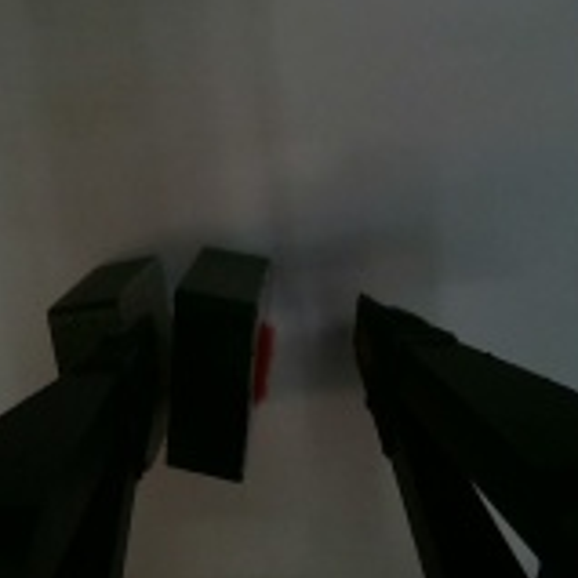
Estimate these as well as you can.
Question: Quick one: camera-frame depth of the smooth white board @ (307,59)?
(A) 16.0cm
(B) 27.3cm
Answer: (A) 16.0cm

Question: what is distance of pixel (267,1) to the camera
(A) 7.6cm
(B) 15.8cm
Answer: (B) 15.8cm

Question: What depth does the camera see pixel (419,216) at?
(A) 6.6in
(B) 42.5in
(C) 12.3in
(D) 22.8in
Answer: (A) 6.6in

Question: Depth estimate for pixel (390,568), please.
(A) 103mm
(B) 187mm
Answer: (B) 187mm

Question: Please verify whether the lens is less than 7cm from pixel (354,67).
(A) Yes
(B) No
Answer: (B) No

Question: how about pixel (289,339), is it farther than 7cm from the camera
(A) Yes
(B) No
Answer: (A) Yes

